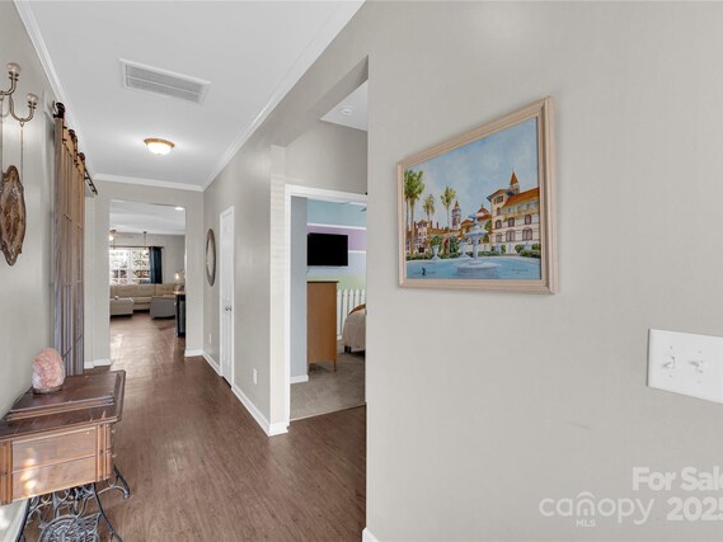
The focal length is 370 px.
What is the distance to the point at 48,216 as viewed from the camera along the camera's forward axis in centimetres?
229

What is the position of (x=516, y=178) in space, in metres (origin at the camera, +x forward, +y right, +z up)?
(1.04, 0.43, 0.26)

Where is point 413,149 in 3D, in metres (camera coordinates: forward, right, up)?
(1.47, 0.20, 0.48)

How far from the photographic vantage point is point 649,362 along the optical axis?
803mm

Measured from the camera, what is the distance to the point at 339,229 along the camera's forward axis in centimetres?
641

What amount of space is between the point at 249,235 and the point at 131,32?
5.87ft

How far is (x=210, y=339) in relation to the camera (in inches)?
210

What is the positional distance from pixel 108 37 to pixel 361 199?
6.98 feet

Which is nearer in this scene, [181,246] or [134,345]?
[134,345]

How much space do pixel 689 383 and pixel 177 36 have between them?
8.69ft

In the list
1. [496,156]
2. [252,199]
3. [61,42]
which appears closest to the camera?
[496,156]

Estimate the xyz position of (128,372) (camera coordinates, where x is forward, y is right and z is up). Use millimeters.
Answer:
(4774, -3009, -1312)

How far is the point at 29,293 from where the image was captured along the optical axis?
6.34ft

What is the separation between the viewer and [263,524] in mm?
1975

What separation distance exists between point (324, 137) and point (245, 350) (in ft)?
7.13

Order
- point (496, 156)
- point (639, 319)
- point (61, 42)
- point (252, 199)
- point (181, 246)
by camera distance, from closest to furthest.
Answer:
1. point (639, 319)
2. point (496, 156)
3. point (61, 42)
4. point (252, 199)
5. point (181, 246)

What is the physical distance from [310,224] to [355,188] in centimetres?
268

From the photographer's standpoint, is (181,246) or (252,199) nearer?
(252,199)

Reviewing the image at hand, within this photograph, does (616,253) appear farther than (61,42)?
No

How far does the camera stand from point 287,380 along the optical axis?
3110 millimetres

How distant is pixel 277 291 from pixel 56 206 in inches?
59.8

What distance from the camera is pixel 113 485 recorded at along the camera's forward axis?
2.27 metres

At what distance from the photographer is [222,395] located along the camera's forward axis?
13.1ft
